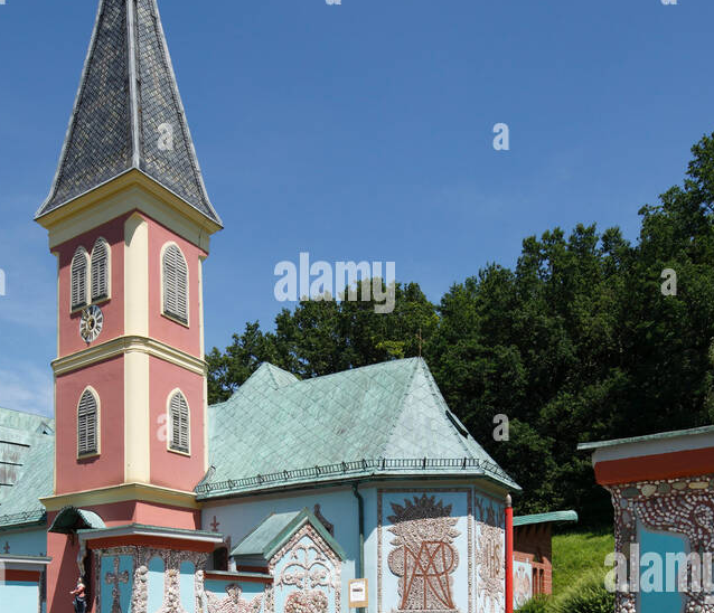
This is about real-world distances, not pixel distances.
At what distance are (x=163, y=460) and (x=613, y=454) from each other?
71.5ft

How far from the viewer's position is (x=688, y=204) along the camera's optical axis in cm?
4875

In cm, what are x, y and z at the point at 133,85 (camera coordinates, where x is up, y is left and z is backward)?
(690, 701, -2674)

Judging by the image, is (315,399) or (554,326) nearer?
(315,399)

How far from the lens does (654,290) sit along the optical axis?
43538 millimetres

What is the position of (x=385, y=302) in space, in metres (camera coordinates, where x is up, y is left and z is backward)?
(0.21, -1.73, -53.39)

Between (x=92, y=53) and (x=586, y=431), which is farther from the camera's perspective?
(x=586, y=431)

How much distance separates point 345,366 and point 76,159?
1061 inches

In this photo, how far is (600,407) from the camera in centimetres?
4197

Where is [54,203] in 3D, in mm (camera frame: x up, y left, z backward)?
(3305, 9736, -27218)

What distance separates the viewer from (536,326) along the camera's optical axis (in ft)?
147

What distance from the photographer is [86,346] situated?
25.9 m

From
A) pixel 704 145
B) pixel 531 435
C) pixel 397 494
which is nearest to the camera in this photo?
pixel 397 494

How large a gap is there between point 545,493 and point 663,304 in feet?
36.1

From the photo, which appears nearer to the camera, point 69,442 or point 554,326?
point 69,442

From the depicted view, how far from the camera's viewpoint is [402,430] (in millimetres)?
24561

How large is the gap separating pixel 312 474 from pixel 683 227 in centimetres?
3206

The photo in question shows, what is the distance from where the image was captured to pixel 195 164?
93.2ft

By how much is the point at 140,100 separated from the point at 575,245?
32.1 metres

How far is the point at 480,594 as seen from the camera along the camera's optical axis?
22.8 meters

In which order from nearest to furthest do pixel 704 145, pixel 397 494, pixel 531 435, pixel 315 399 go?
pixel 397 494 → pixel 315 399 → pixel 531 435 → pixel 704 145

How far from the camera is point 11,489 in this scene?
32.9 metres

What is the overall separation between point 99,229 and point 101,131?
11.0ft
